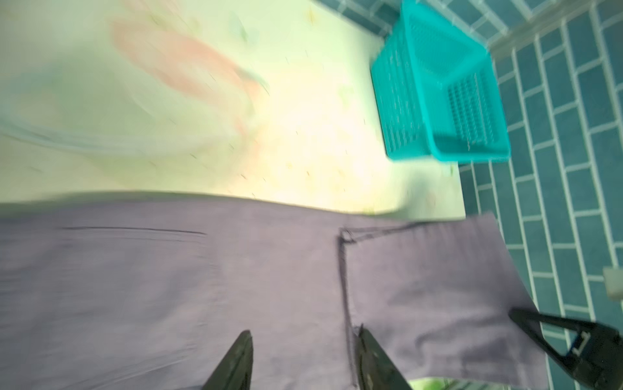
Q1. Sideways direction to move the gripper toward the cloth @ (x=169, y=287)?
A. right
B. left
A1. B

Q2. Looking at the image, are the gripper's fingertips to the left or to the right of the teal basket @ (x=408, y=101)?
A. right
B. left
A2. B

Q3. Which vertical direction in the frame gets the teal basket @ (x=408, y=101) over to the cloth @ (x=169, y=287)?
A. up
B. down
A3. B

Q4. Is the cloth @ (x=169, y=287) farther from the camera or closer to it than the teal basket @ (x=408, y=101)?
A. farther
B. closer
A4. B

